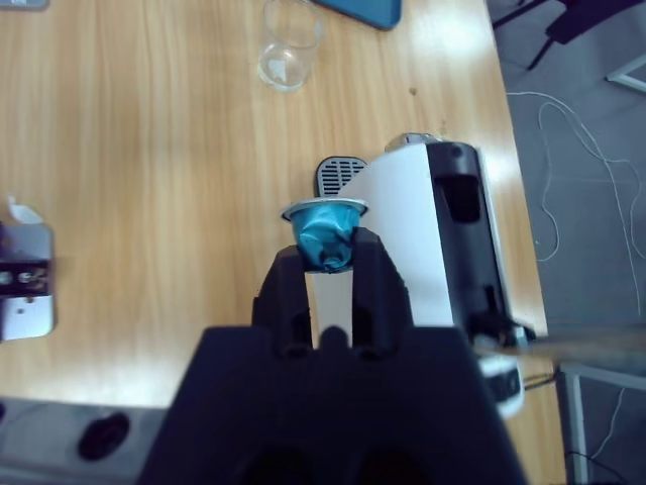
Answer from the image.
Q: Camera distance of the blue capsule located at [326, 230]? Answer in cm.
A: 11.2 cm
Q: What is the Euclidean distance between the surface at [360, 186] and the blue capsule located at [326, 230]? Answer in cm.
A: 14.3 cm
Q: What's the camera depth reading for the surface at [591, 433]? Answer in cm.
A: 160.9 cm
Q: What distance is the surface at [526, 264] from the camera at? Answer in cm.
A: 53.4 cm
Q: For this photo, is the surface at [138, 256] or the surface at [543, 207] closer to the camera?
A: The surface at [138, 256]
Q: distance from camera to the surface at [360, 186]? Answer in cm.
A: 24.5 cm
Q: How far does the camera sit from the surface at [133, 133]? Answer in cm.
A: 34.1 cm
Q: Depth reading at the surface at [595, 461]? Answer in cm.
A: 159.2 cm
